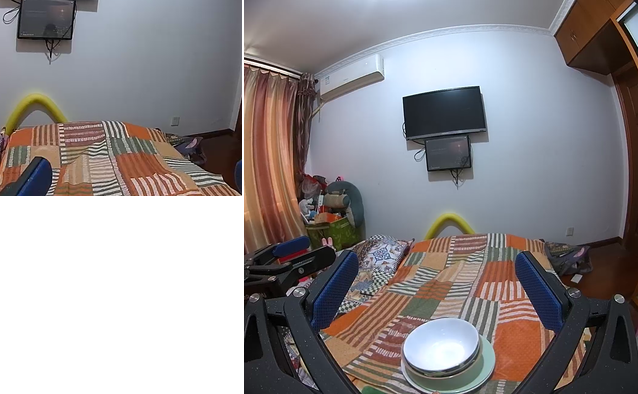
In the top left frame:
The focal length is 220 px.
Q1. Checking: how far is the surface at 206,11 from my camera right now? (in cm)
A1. 195.1 cm

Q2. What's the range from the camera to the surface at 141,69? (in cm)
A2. 185.6 cm

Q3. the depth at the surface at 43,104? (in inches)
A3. 63.6 in

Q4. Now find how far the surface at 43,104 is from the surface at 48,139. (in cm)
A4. 77.4 cm

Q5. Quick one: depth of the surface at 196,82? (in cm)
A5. 211.8 cm

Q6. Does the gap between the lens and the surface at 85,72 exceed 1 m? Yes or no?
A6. Yes

